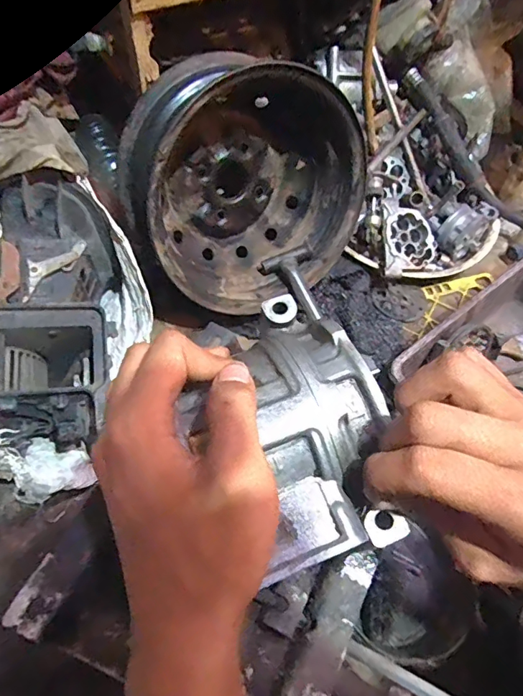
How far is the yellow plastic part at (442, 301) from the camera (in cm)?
91.9
